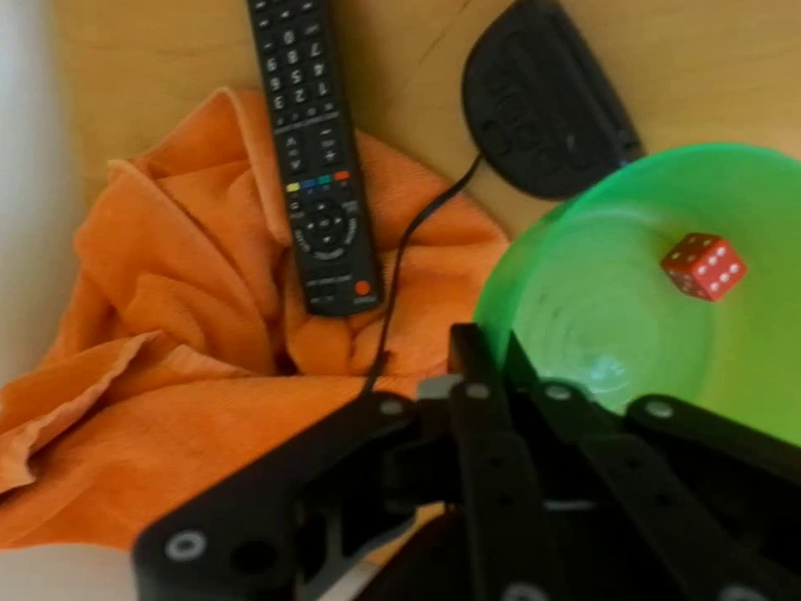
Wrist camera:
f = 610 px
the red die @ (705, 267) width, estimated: 21 millimeters.
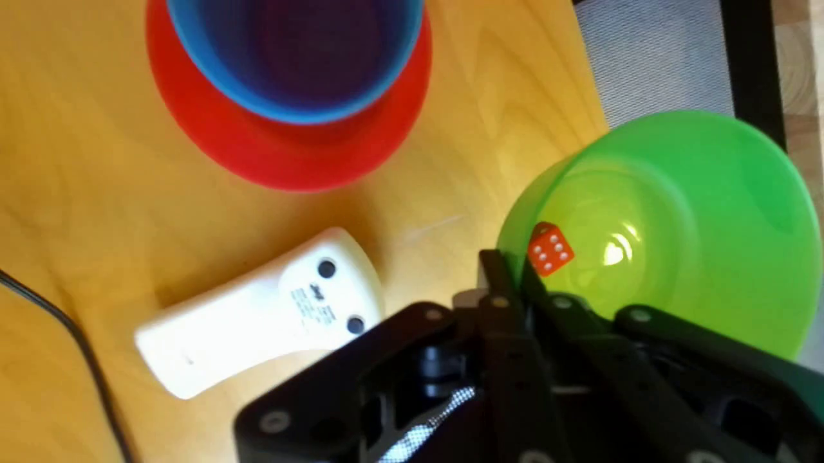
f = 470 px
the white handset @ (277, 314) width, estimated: 49 millimeters.
